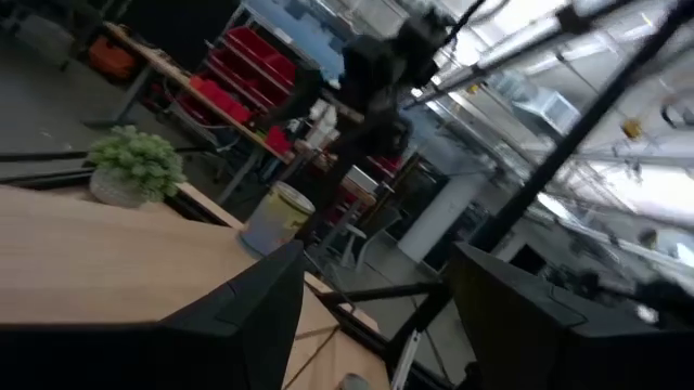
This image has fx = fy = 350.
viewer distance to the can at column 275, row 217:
0.472 m.
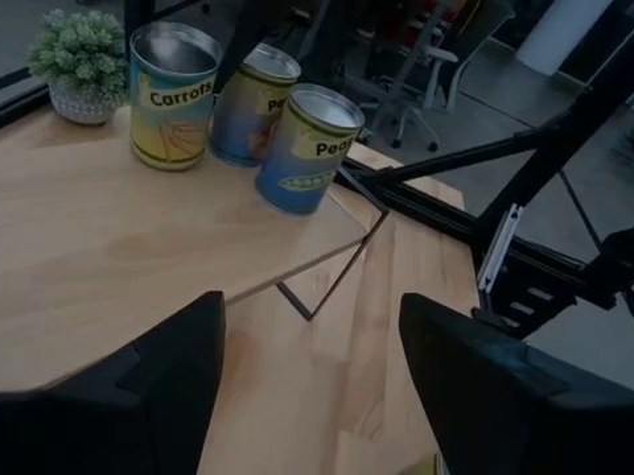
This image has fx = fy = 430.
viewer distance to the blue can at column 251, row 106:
0.381 m.
